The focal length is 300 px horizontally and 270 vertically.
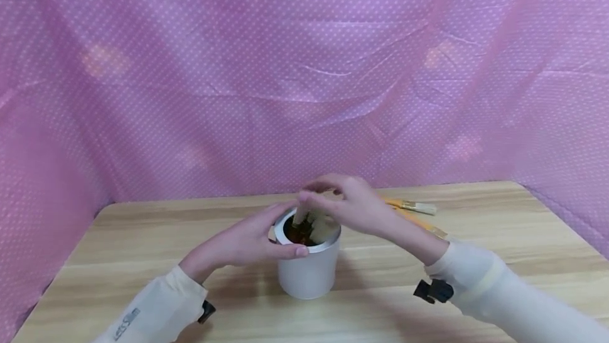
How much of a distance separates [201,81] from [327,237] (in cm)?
36.0

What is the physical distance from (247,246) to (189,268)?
0.075 metres

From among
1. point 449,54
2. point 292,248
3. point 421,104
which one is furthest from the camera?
point 421,104

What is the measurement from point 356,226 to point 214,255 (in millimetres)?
186

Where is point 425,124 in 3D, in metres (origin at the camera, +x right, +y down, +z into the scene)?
(0.257, -0.111, 0.638)

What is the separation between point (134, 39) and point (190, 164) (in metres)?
0.288

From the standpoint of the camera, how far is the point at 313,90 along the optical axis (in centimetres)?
53.2

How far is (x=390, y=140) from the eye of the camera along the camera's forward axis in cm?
66.2

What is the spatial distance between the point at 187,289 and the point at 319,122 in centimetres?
38.2

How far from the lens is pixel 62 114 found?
21.18 inches

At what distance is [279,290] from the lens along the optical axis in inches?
21.01

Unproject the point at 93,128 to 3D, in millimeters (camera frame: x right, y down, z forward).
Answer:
(-405, -90, 568)

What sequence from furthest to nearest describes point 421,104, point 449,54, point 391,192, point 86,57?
1. point 391,192
2. point 421,104
3. point 449,54
4. point 86,57

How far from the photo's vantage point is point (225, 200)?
2.434 feet

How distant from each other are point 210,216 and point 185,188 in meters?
0.092

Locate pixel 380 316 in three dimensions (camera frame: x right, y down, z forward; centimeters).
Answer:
(11.8, 25.2, 49.1)

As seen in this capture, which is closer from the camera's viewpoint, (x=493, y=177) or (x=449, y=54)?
(x=449, y=54)

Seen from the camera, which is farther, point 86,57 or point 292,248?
point 86,57

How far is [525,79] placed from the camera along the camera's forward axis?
0.592 metres

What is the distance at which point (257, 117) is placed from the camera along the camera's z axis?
0.586 m

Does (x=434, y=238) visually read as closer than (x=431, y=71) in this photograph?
Yes

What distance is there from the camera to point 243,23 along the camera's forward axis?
455mm

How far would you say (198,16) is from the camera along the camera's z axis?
453 millimetres
